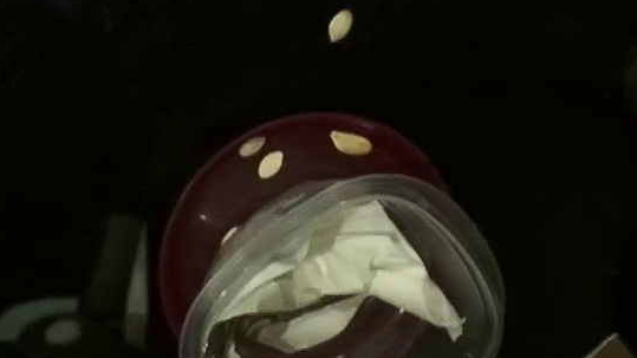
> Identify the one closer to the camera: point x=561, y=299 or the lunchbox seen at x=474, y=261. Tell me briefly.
Should be the lunchbox seen at x=474, y=261.
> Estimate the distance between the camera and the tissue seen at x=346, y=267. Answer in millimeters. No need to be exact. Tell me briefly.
498 millimetres.
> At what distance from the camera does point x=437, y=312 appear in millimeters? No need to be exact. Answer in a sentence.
I'd say 497 millimetres.
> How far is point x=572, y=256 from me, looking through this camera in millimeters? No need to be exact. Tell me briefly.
Depth: 604 millimetres.
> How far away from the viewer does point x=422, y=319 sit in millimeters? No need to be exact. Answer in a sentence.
It's roughly 535 millimetres from the lens.
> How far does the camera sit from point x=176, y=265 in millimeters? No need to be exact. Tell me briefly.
Estimated at 513 millimetres.
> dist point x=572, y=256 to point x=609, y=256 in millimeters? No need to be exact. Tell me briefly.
Straight line: 27 millimetres.
